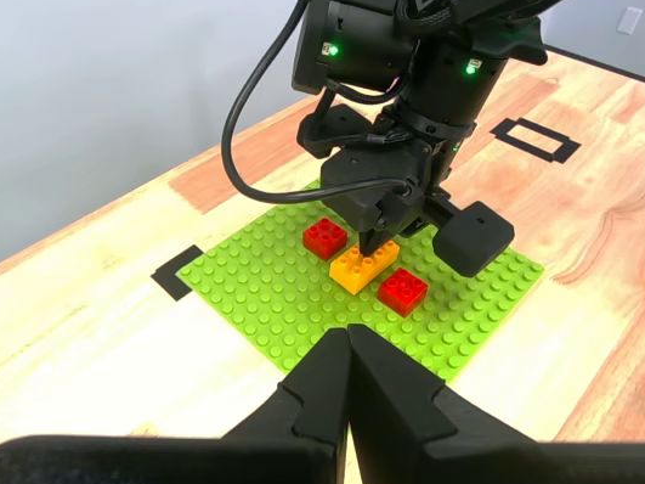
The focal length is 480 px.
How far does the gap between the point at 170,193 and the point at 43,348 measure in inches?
8.51

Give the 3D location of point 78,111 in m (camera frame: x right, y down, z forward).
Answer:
(-0.510, -0.273, 0.980)

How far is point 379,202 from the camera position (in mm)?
323

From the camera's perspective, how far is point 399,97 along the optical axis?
13.10 inches

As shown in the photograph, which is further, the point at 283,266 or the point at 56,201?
the point at 56,201

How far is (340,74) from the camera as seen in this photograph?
30.4 centimetres

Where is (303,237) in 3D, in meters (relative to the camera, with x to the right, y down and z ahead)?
(-0.020, -0.004, 0.476)

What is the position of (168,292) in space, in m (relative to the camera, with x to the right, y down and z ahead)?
(-0.145, 0.047, 0.441)

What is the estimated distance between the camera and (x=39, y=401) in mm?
363

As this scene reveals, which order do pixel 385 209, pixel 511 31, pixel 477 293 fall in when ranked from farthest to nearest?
pixel 477 293
pixel 385 209
pixel 511 31

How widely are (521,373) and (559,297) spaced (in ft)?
0.322

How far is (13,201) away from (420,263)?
2.944ft

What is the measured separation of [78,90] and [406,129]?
86.9 cm

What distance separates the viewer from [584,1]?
2.526 metres

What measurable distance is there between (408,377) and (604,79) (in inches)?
32.64

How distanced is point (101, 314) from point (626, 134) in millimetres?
668

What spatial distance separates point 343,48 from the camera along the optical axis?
0.947ft

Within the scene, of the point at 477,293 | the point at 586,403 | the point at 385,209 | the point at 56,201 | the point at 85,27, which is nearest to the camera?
the point at 385,209

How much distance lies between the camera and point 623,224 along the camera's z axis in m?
0.520

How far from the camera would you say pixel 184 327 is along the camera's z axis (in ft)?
1.360

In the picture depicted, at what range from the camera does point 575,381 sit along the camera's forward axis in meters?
0.388

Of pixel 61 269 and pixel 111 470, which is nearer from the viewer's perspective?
pixel 111 470

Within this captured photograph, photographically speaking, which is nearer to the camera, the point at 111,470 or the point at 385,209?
the point at 111,470
